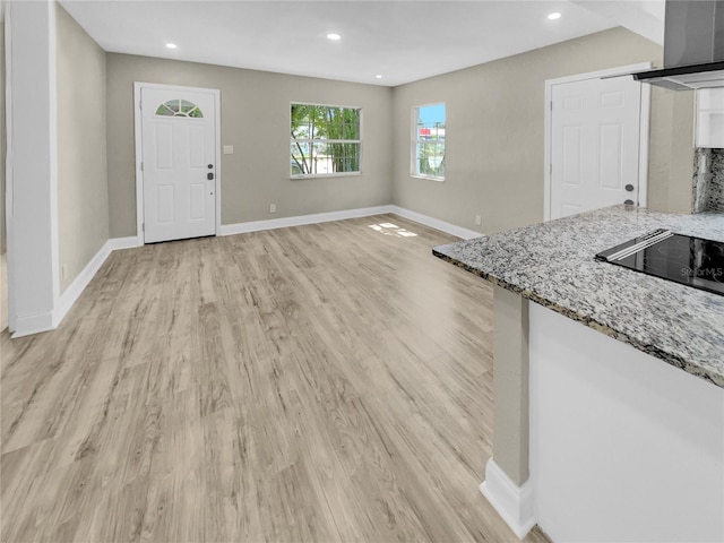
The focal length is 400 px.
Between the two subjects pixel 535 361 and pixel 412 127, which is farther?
pixel 412 127

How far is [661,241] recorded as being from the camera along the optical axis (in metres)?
1.48

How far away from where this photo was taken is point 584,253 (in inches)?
53.3

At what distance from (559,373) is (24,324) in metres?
3.43

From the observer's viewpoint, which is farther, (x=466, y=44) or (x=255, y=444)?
(x=466, y=44)

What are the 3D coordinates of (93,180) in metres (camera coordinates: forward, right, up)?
(4.32, -2.92, 0.99)

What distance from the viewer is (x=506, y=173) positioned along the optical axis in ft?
16.6

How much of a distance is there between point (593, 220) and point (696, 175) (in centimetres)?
56

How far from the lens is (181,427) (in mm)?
1910

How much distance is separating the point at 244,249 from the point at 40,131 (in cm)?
267

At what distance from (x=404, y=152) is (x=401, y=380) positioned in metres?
5.68

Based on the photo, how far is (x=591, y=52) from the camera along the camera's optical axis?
12.7 feet

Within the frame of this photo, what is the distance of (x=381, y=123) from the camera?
7328 millimetres

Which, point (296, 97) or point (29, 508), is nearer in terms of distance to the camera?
point (29, 508)

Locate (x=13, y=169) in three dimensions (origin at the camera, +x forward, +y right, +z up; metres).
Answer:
(2.76, -2.43, 0.71)

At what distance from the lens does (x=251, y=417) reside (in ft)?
6.50

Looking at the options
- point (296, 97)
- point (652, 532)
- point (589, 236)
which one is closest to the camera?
point (652, 532)

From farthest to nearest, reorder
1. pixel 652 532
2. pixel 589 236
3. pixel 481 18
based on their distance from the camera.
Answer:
1. pixel 481 18
2. pixel 589 236
3. pixel 652 532

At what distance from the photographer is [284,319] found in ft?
10.4

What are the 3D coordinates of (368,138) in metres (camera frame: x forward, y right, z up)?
(7.25, 0.11, 2.43)

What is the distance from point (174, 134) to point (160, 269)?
213cm

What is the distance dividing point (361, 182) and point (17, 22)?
5.18 m

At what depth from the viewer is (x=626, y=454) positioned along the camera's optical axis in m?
1.05
